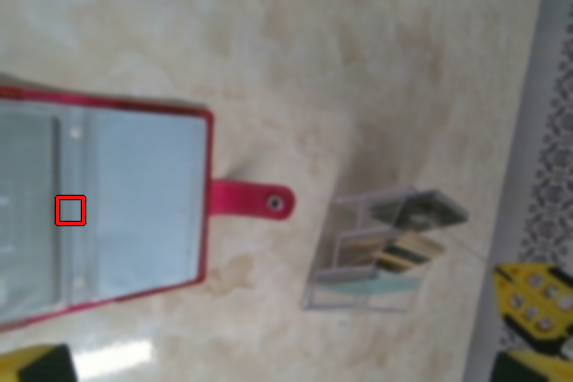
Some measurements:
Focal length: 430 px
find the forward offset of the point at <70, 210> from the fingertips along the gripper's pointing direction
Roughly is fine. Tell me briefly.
About 10 cm along the axis.

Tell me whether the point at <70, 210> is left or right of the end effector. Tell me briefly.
Left.

